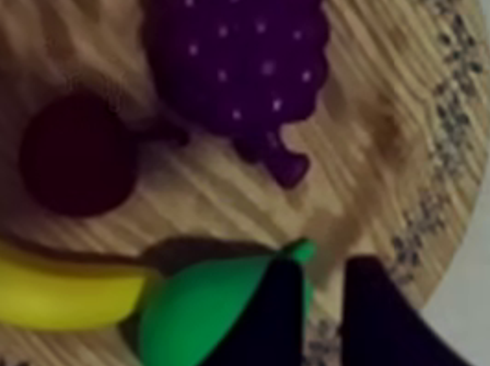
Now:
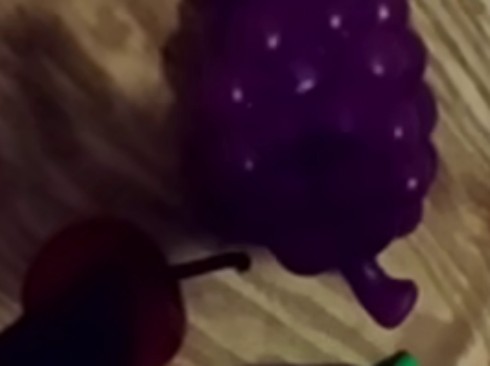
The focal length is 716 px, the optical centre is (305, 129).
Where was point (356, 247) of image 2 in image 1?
[263, 120]
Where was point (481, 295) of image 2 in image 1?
[368, 196]
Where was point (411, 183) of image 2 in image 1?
[306, 75]
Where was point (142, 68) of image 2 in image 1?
out of view
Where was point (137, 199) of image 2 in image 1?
[109, 90]
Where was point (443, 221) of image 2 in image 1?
[338, 131]
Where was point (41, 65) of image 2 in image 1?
out of view
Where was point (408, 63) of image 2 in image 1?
out of view
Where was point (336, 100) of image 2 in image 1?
[255, 10]
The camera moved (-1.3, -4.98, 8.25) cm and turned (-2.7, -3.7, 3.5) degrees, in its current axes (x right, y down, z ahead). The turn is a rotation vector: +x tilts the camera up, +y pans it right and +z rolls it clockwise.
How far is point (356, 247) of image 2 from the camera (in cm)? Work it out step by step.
Same point in image 1: (263, 120)
Lens distortion: small
With the camera's turn undone = (263, 120) rotated by (2.7, 3.7, -3.5) degrees = (308, 87)
Parallax in y = 87 - 247 = -160 px
Pixels from centre = 87 - 129 = -42 px
Depth = (focal length × move down - pixels from centre × move ahead) / parallax = (716 × (-4.98) - (-42) × 8.25) / (-160) = (-3565.68 - (-346.5)) / (-160) = -3219.18 / (-160) = 20.1 cm
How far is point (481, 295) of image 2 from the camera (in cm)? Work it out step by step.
Same point in image 1: (368, 196)
Lens distortion: too large to triangulate
Depth ≈ 26.0 cm
